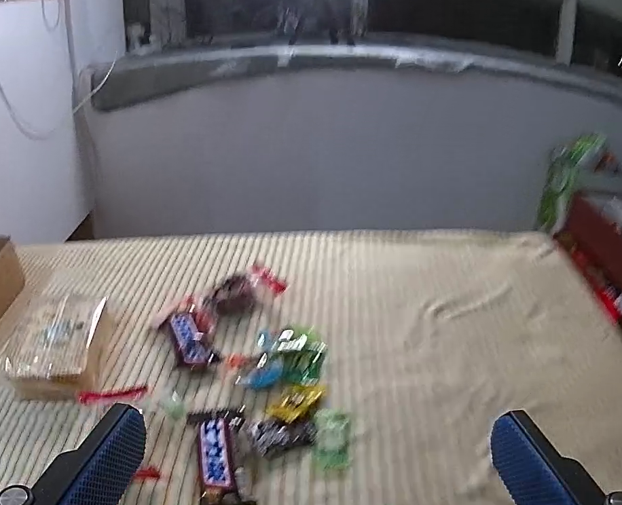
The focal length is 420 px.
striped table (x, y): (449, 377)
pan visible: False
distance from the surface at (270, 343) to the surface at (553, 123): 864 mm
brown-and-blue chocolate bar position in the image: (217, 459)
